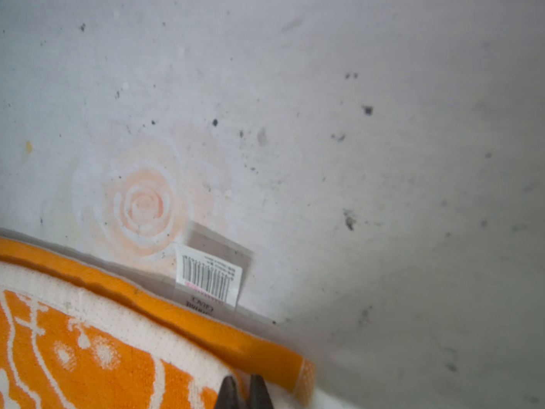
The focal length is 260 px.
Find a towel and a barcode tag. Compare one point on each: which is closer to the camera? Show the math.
Towel: pixel (102, 367), depth ≈ 13.8 cm
Barcode tag: pixel (205, 272), depth ≈ 11.0 cm
Depths: 11.0 < 13.8
Answer: barcode tag
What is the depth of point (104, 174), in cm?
12.5
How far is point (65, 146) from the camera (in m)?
0.13
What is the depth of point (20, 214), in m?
0.16
